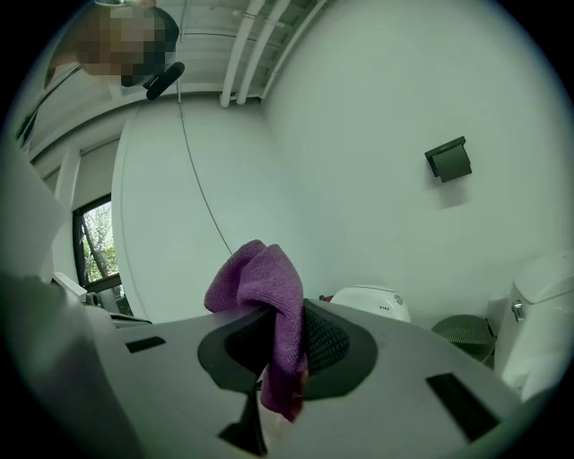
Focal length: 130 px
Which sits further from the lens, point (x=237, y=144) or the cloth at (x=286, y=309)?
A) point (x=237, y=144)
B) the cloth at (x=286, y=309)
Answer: A
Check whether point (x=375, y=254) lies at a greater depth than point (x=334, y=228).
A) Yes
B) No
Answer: B
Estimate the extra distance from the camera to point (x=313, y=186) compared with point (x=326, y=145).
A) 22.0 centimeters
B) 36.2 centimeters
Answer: A
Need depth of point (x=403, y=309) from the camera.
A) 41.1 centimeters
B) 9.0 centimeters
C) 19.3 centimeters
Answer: A
